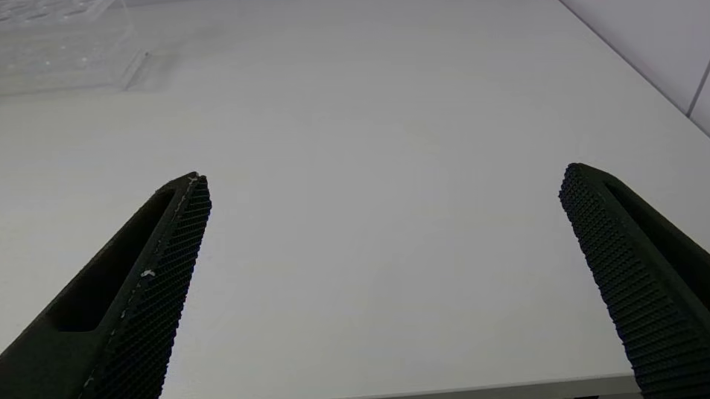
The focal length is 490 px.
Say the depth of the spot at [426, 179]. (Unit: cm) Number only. 37.7
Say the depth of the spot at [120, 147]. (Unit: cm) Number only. 43.8
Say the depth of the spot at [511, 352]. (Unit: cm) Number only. 26.3
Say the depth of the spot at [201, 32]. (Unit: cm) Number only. 64.1
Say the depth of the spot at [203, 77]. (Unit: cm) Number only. 53.9
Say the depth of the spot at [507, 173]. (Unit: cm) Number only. 37.5
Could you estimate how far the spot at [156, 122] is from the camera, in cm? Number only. 47.1
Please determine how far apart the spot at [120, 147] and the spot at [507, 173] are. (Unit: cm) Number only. 33.8
